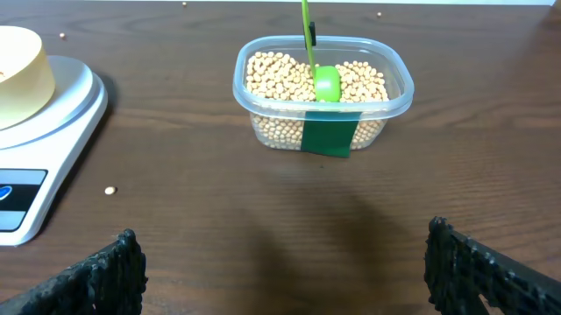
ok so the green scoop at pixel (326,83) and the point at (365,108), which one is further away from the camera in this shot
The green scoop at pixel (326,83).

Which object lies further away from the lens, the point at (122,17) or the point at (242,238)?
The point at (122,17).

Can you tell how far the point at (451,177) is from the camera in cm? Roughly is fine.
Approx. 27 cm.

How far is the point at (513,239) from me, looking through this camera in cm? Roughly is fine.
Approx. 23 cm.

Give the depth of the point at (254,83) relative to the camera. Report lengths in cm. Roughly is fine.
Approx. 26 cm.

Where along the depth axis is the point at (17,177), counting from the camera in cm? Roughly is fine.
Approx. 24 cm.

